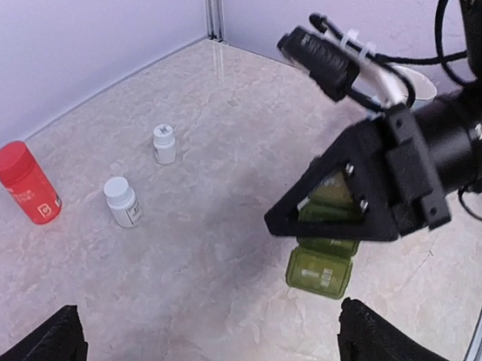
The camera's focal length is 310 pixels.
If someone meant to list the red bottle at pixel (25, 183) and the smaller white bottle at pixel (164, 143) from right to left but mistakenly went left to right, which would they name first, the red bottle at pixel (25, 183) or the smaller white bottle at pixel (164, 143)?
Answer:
the red bottle
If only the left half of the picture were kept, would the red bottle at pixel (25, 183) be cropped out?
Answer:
no
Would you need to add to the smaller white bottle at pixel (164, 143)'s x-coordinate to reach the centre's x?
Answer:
yes
